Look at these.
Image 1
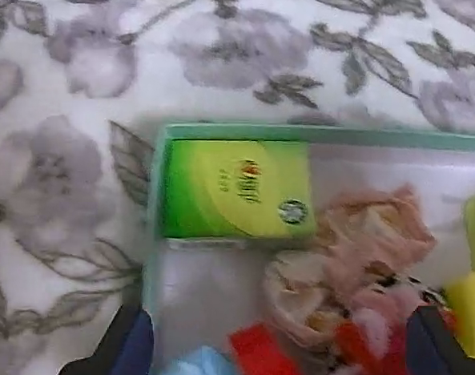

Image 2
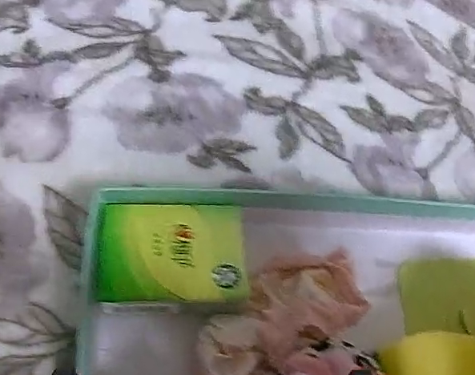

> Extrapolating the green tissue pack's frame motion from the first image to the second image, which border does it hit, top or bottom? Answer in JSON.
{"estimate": "bottom"}
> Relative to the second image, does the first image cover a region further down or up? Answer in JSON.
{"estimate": "down"}
